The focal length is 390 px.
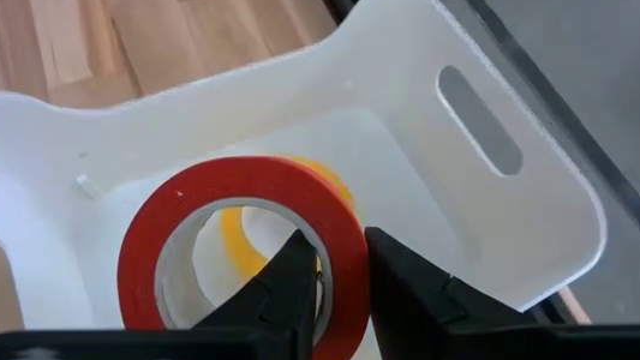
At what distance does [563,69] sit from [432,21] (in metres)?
1.621

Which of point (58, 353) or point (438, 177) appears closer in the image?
point (58, 353)

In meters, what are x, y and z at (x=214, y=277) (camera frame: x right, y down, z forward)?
(-0.050, 0.046, 0.183)

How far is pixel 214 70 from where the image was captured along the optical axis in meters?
0.241

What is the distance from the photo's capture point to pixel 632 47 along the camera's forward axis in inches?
63.39

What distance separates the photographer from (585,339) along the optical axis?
36 millimetres

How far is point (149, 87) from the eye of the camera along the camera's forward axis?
0.753 feet

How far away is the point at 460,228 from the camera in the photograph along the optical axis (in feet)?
0.670

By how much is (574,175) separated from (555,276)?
0.126 ft

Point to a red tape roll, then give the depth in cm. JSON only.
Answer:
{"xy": [243, 247], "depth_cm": 18.0}

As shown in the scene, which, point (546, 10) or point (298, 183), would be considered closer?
point (298, 183)

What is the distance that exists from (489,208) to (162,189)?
0.475ft

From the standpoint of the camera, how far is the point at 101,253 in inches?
7.14

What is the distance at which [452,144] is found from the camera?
190mm

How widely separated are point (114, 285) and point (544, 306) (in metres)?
0.201

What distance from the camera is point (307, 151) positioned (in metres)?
0.218

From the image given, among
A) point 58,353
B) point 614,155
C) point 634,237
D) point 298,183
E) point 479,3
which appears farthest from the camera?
point 479,3

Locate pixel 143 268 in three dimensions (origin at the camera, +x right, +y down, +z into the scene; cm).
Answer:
(-4.5, 2.2, 9.8)
